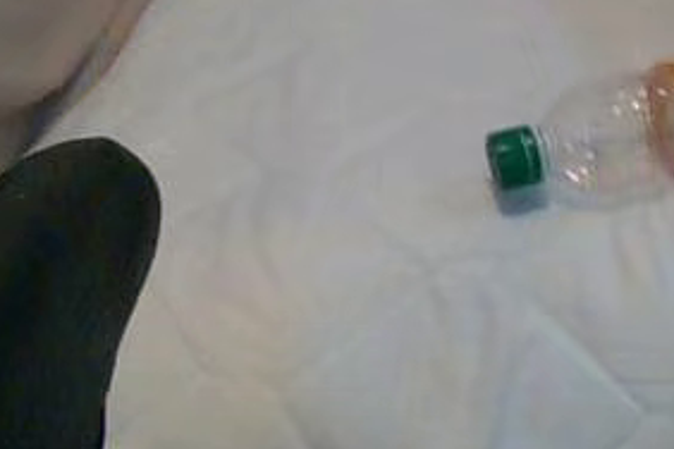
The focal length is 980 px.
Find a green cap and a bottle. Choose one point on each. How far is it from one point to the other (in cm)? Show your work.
Green cap: at (515, 154), depth ≈ 45.3 cm
Bottle: at (615, 137), depth ≈ 47.9 cm
Offset in the image plane ≈ 5.3 cm
Depth offset = 47.9 - 45.3 = 2.6 cm
Total distance = sqrt(offset in the image plane^2 + depth offset^2) = sqrt(5.3^2 + 2.6^2) = 5.9 cm
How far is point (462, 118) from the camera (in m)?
0.530
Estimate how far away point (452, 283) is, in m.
0.440
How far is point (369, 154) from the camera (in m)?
0.519
